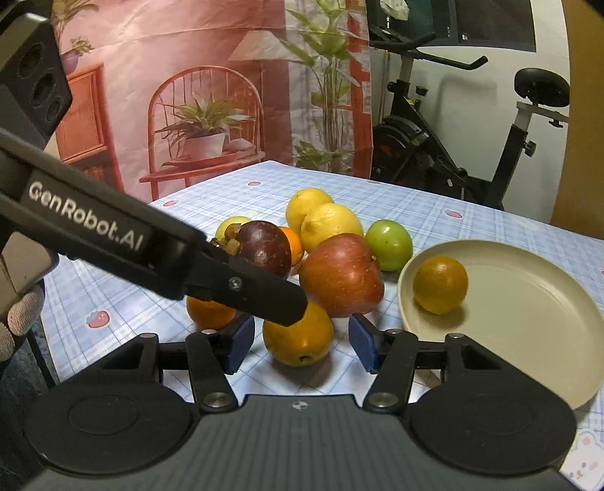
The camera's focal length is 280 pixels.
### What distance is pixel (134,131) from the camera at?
It's roughly 0.738m from the lens.

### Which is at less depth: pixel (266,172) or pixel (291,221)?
Pixel (291,221) is nearer the lens.

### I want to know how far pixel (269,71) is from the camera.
Estimated at 0.854m.

